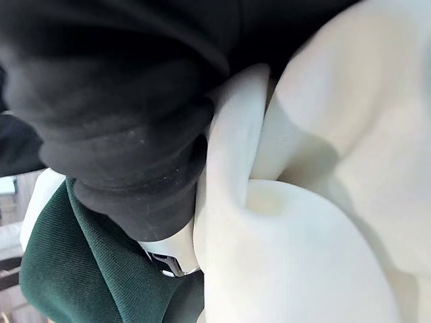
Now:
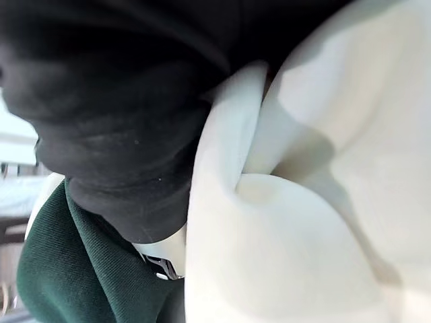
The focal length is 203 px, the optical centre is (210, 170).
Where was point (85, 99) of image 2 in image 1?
on the gripper
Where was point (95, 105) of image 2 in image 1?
on the gripper
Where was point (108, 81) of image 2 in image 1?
on the gripper
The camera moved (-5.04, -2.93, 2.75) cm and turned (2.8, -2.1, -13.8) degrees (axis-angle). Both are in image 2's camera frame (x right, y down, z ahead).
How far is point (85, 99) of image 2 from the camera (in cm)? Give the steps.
In image 1: it moves with the camera, so can't triangulate
Depth ≈ 4.5 cm
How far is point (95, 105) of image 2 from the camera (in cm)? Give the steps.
In image 1: it moves with the camera, so can't triangulate
Depth ≈ 4.7 cm
